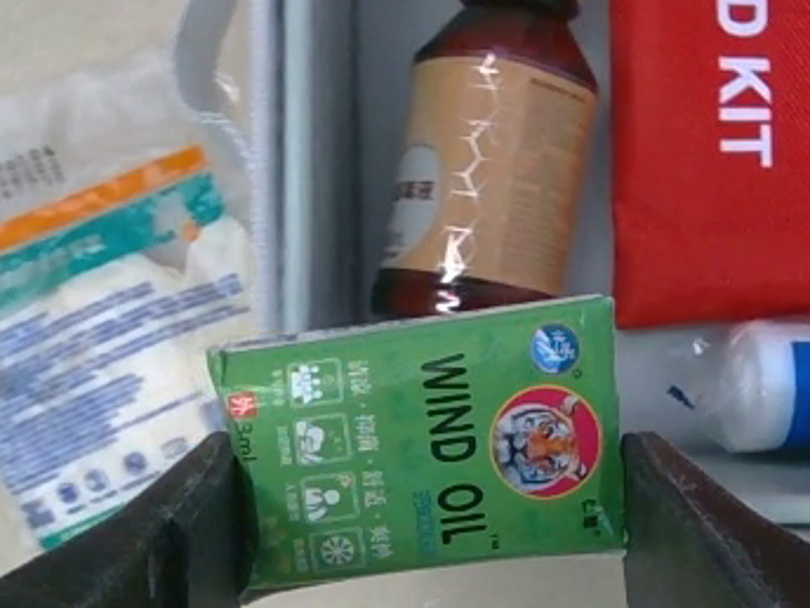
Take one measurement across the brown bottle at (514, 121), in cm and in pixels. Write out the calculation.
Actual size: about 4.1 cm
Endpoints: (413, 103), (589, 135)
Size in the image = sqrt((589 - 413)^2 + (135 - 103)^2) = 179 px
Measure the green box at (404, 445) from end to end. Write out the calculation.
Actual size: about 4.9 cm
Endpoints: (242, 464), (614, 422)
Size in the image = sqrt((614 - 242)^2 + (464 - 422)^2) = 374 px
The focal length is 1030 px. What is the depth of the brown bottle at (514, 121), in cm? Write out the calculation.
Depth = focal length * actual size / size in the image = 1030 * 4.1 / 179 = 23.6 cm
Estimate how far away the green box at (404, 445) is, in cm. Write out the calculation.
Depth = focal length * actual size / size in the image = 1030 * 4.9 / 374 = 13.5 cm
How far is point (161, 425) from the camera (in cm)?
26.1
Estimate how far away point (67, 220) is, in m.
0.27
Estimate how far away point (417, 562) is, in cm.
13.6
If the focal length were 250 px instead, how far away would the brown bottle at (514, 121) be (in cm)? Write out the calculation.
Depth = focal length * actual size / size in the image = 250 * 4.1 / 179 = 5.7 cm
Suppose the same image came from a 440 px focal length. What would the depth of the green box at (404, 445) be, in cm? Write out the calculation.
Depth = focal length * actual size / size in the image = 440 * 4.9 / 374 = 5.8 cm
